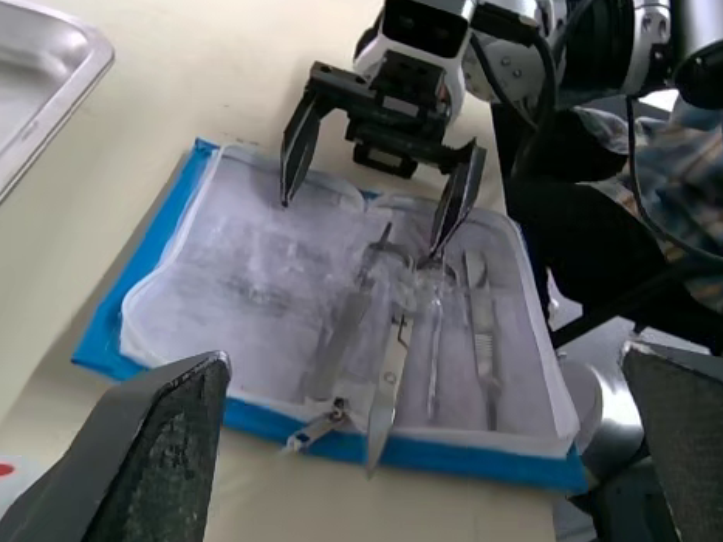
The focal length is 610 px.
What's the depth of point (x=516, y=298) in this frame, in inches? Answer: 11.2 inches.
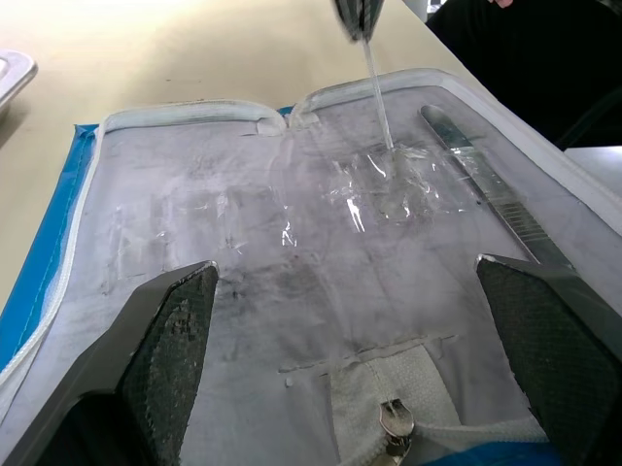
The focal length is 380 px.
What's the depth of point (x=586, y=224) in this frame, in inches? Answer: 4.4 inches.
